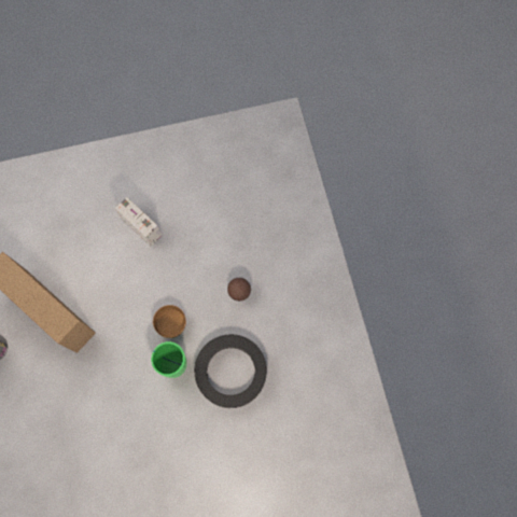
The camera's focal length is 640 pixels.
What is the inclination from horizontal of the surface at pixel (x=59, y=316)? 0°
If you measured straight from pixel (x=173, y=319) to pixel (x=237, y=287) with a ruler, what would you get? 12.1 cm
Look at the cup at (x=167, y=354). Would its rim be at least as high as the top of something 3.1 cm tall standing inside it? Yes
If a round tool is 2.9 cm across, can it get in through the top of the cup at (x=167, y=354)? Yes
